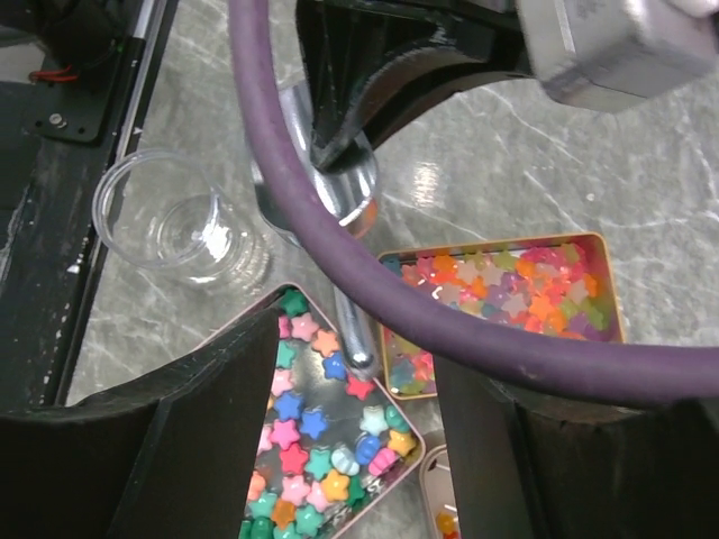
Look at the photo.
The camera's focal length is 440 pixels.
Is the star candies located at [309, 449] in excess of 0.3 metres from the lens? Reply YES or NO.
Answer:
YES
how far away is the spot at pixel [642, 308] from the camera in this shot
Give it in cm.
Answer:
Depth: 39.7 centimetres.
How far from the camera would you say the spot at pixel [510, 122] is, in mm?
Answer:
Estimated at 427 millimetres.
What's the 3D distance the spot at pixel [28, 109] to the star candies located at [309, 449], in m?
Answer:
Roughly 0.402 metres in a straight line.
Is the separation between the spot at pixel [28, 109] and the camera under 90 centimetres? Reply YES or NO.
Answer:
YES
